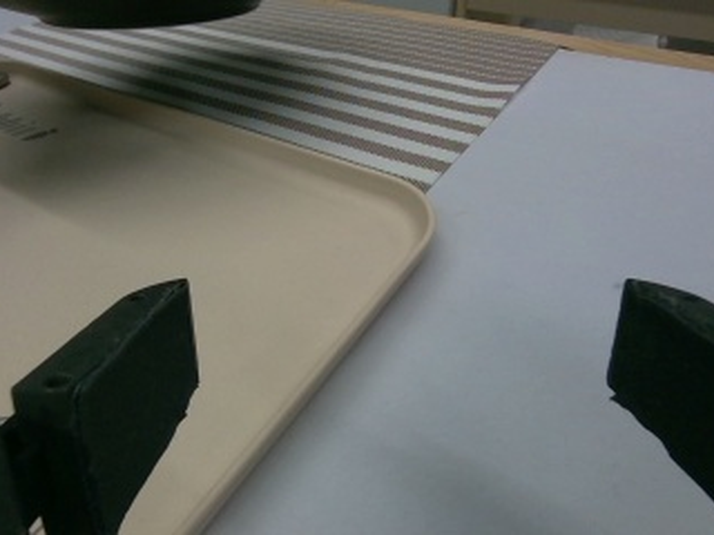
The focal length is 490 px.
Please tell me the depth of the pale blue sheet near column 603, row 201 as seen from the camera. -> It's 22.5 cm away.
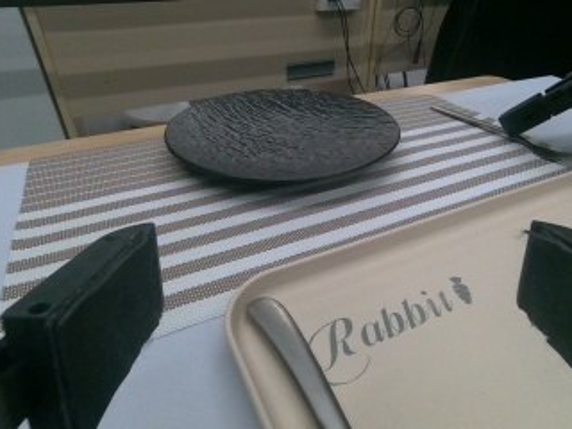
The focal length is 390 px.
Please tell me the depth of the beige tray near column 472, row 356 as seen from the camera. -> It's 17.3 cm away.
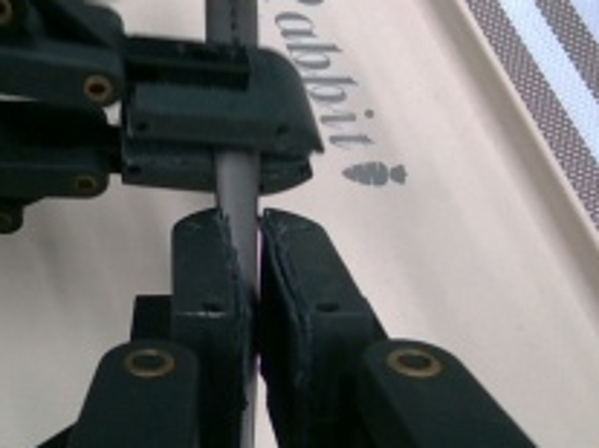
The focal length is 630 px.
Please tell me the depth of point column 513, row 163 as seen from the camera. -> It's 21.7 cm away.
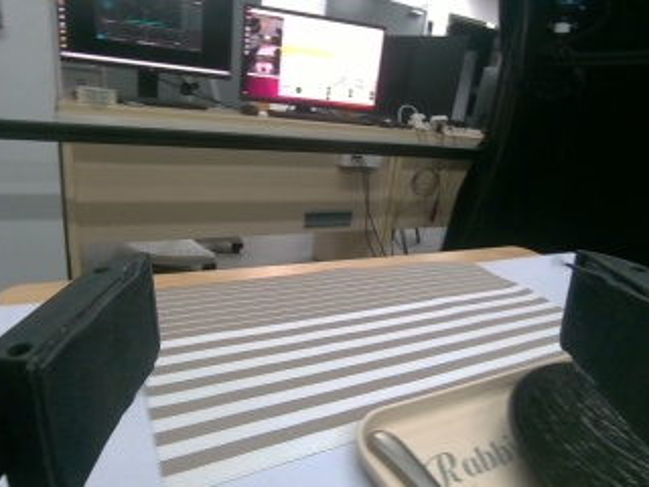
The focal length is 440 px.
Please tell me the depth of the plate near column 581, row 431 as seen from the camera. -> It's 28.1 cm away.
